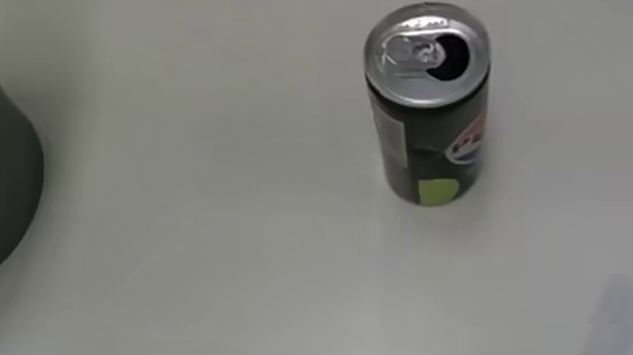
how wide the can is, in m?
0.049 metres
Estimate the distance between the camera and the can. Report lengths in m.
0.266 metres
